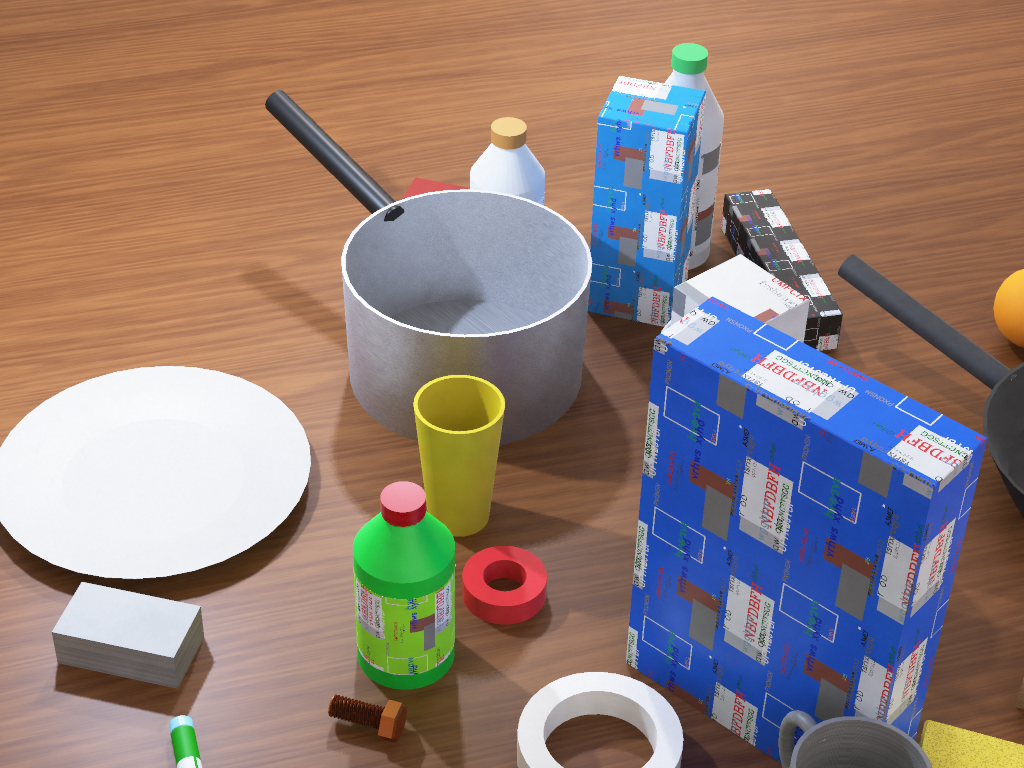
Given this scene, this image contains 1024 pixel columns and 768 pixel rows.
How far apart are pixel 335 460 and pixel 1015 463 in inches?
21.23

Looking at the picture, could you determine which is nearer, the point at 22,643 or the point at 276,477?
the point at 22,643

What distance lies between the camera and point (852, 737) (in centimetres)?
120.5

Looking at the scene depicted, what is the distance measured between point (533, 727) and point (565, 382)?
350 millimetres

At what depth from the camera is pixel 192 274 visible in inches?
66.90

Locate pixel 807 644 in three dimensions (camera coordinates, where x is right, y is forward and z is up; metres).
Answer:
(0.186, 1.211, -0.164)

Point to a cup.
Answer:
(459, 453)

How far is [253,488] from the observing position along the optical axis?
4.844 feet

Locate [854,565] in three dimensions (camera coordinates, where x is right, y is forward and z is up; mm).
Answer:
(205, 1146, -108)

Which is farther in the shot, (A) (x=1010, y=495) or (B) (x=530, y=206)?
(B) (x=530, y=206)

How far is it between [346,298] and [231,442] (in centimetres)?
14.6

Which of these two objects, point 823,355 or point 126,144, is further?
point 126,144

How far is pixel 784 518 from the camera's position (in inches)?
46.00

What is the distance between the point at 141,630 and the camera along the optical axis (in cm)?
132.8

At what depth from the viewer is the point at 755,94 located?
195.8cm

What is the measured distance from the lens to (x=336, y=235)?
1.750 meters

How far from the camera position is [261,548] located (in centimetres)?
143.7

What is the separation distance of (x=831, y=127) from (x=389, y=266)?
53.7cm
